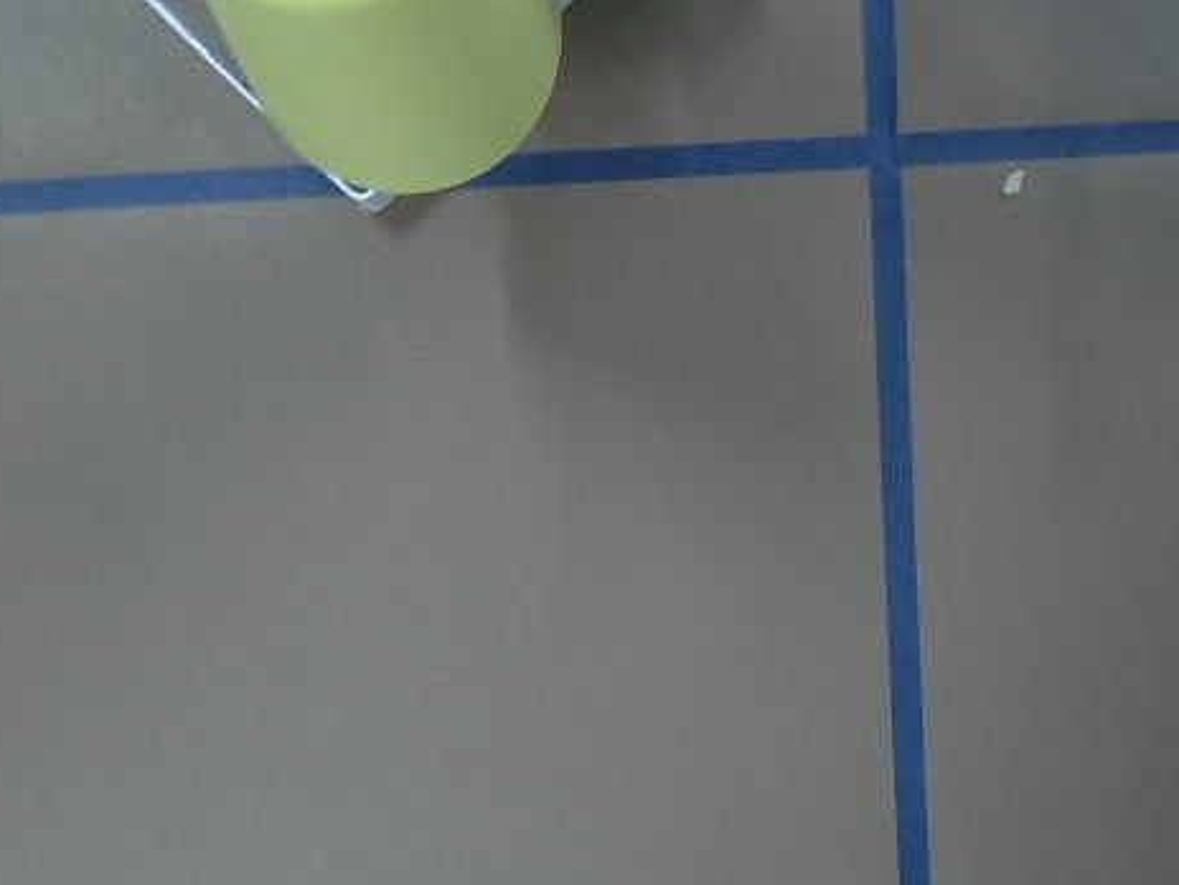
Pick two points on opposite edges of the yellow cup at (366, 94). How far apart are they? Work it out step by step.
Real size ≈ 6.5 cm
Endpoints: (255, 94), (550, 94)
Size in pixels = 550 - 255 = 295 px
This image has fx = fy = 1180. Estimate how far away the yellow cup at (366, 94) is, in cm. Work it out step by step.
Depth = focal length · real size / size in pixels = 1180 · 6.5 / 295 = 26.0 cm
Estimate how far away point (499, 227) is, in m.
0.363
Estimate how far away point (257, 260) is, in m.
0.363
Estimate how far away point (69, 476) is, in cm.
36.7
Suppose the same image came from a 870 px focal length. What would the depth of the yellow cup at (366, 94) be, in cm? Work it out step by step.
Depth = focal length · real size / size in pixels = 870 · 6.5 / 295 = 19.2 cm
